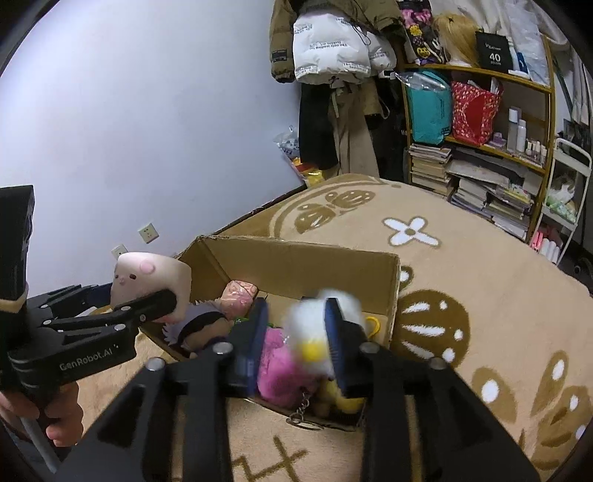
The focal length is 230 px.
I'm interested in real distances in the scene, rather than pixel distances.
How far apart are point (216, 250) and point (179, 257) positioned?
2.08 inches

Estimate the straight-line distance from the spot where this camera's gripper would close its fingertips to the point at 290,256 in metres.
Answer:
0.113

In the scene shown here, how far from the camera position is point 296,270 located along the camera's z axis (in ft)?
0.829

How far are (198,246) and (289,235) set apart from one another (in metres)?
0.196

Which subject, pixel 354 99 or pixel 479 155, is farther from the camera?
pixel 354 99

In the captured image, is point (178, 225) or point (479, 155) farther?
point (178, 225)

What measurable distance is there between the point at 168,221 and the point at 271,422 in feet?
3.741

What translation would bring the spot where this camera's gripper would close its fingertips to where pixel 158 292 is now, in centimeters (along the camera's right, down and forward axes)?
(-10.4, -0.2, 1.7)

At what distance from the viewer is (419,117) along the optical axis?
74.7cm

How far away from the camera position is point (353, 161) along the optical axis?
110.5 cm

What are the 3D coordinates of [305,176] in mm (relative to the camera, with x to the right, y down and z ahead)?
(52, -382, 1217)

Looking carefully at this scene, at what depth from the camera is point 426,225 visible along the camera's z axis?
36.0 centimetres

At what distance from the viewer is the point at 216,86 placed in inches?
34.72

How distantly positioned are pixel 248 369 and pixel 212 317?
0.187 m

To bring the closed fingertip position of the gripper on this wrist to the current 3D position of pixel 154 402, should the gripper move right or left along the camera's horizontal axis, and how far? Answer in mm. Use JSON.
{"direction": "left", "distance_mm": 43}

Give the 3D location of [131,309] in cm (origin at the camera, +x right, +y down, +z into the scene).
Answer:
(-10.9, 4.2, 11.9)

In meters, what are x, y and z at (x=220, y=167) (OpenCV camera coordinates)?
(-0.393, -0.411, 1.105)

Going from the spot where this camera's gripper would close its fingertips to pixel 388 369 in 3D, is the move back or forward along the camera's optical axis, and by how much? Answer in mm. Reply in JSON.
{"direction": "back", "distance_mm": 65}

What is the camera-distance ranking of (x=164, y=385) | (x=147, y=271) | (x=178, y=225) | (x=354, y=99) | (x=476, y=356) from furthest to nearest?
(x=178, y=225) > (x=354, y=99) > (x=476, y=356) > (x=147, y=271) > (x=164, y=385)

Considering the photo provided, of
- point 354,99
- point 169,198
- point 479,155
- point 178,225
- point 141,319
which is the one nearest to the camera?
point 141,319

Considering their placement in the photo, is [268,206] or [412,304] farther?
[268,206]

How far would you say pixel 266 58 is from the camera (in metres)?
0.916

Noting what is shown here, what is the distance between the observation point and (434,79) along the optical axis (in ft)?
1.985

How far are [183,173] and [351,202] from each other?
90.9cm

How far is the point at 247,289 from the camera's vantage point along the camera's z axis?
31.3cm

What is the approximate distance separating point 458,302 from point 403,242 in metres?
0.135

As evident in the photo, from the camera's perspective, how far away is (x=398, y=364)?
0.221 feet
